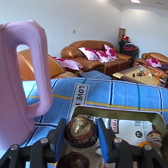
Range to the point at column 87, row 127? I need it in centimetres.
9.9 centimetres
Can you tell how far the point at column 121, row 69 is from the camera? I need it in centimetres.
267.1 centimetres
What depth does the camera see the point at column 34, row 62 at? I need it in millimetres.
128 millimetres
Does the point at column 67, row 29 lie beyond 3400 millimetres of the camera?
no
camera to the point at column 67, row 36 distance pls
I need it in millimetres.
2307 millimetres
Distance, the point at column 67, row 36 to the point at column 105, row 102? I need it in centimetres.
244.6 centimetres
